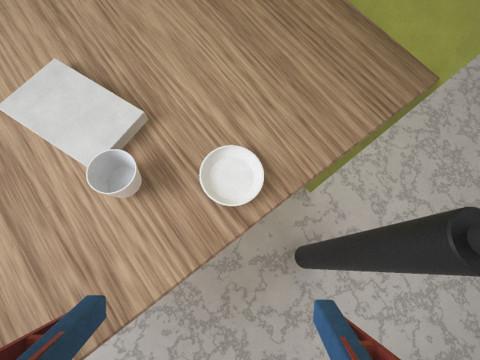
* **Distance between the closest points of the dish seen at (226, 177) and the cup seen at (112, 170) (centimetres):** 7.6
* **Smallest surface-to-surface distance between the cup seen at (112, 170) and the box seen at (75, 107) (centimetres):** 0.9
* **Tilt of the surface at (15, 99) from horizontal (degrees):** 0
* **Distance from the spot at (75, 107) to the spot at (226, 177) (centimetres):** 23.1
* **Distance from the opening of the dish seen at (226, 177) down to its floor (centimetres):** 1.3
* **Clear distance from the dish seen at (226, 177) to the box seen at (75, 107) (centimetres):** 10.9
